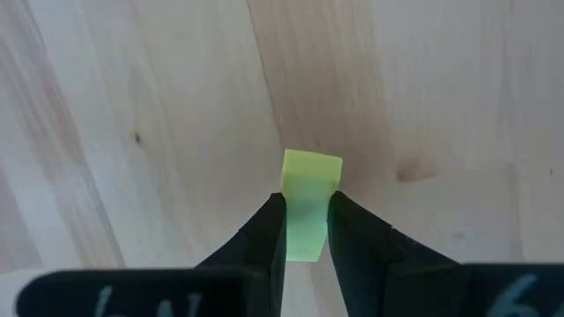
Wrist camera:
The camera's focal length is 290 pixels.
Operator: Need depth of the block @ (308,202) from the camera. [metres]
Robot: 0.10 m, roughly.
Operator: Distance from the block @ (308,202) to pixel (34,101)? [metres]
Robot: My estimate is 0.14 m.
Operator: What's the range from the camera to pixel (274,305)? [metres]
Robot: Pixel (274,305) sits about 0.07 m away.
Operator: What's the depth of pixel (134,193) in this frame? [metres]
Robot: I'd estimate 0.14 m.
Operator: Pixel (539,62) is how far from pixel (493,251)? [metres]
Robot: Around 0.08 m, point to point.
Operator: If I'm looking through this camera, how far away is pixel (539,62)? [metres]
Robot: Maybe 0.11 m.
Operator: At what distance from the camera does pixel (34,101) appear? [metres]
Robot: That's 0.13 m.
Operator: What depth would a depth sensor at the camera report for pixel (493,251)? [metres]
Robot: I'd say 0.12 m.
